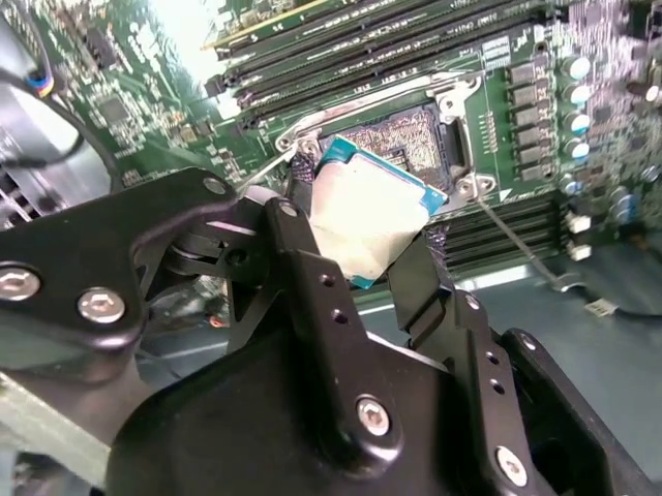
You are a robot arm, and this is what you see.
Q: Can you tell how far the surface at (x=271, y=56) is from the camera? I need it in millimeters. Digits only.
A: 182
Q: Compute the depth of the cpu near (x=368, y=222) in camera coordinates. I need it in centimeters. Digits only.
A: 14.6
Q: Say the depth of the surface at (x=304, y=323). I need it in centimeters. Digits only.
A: 7.5
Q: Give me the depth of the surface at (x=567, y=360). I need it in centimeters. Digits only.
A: 19.7
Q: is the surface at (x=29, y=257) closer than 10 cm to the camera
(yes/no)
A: yes
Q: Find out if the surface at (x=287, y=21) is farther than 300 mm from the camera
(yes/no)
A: no
